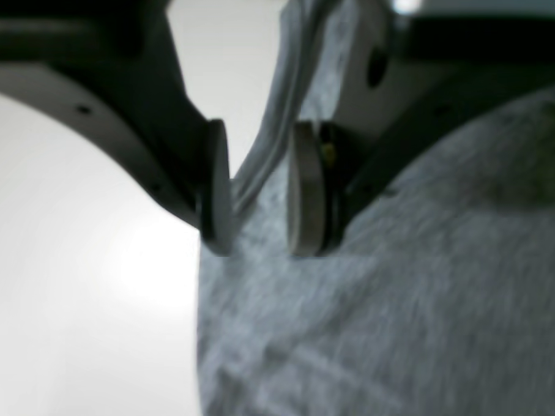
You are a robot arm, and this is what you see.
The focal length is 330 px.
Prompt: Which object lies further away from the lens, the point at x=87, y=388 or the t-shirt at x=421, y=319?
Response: The point at x=87, y=388, it's more distant.

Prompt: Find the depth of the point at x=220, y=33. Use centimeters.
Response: Estimated at 25.4 cm.

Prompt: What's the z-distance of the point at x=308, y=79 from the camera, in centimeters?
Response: Somewhere near 20.7 cm.

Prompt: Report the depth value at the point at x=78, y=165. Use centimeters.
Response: Around 30.1 cm.

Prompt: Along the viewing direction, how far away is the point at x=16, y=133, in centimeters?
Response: Its depth is about 32.7 cm.

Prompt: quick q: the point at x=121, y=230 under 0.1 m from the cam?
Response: No.

